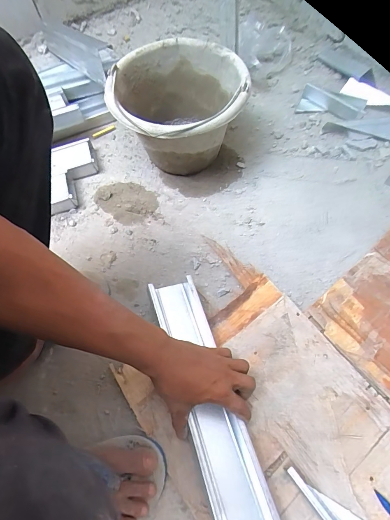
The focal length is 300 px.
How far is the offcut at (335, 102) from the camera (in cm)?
70.5
